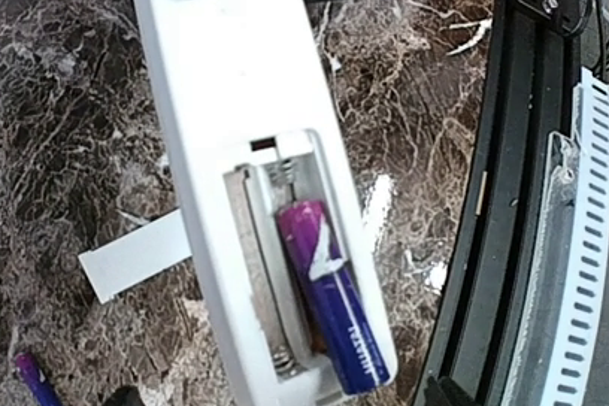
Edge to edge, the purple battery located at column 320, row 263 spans 10 mm.
